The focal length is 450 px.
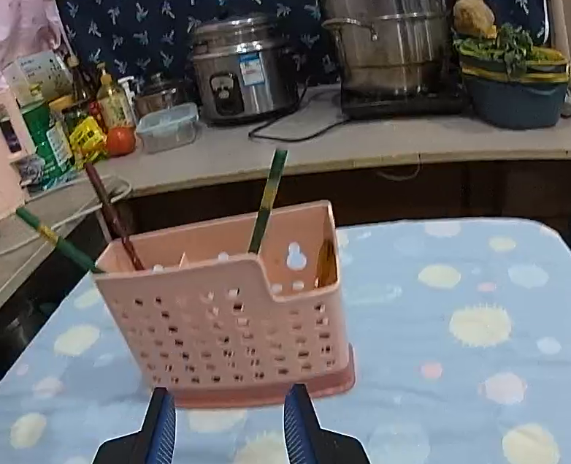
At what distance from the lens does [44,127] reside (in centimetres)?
89.6

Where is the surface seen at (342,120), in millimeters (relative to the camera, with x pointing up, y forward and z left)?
(246, 970, -127)

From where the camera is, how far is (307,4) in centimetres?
116.0

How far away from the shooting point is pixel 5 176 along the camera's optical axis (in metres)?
0.78

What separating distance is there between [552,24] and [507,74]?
0.48m

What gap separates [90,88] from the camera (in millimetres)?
1198

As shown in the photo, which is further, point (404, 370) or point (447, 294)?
point (447, 294)

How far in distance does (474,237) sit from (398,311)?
0.18 meters

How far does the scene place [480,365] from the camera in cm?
35.1

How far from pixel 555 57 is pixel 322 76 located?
28.01 inches

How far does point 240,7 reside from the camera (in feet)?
3.89

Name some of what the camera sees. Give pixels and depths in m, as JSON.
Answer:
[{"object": "pink perforated utensil holder", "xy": [226, 326], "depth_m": 0.326}, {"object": "table", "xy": [482, 383], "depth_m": 0.334}]

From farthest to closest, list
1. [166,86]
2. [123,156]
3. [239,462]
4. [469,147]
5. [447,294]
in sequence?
[166,86] > [123,156] > [469,147] > [447,294] > [239,462]

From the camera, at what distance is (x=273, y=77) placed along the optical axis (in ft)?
3.37

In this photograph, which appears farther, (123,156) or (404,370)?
(123,156)

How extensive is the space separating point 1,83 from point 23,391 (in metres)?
1.02

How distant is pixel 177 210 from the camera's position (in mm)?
969

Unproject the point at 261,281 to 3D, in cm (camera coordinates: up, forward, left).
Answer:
(-3.4, 30.6, 1.6)
